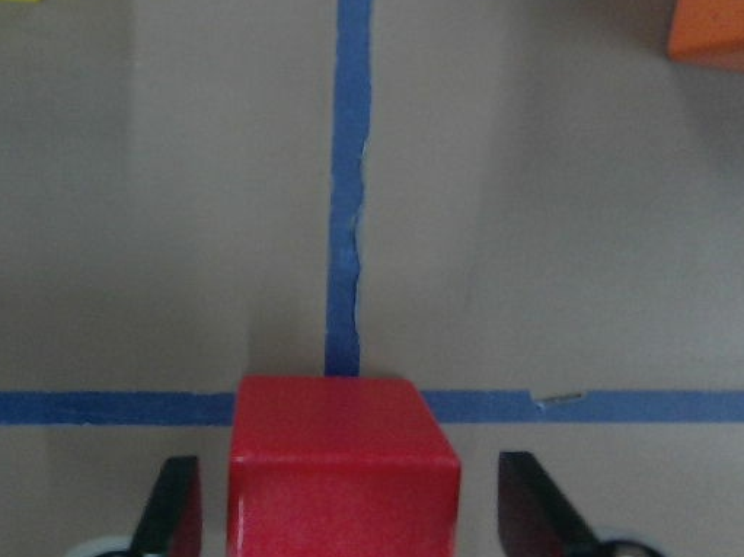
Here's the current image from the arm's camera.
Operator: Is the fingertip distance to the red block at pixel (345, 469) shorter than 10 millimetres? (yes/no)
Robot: No
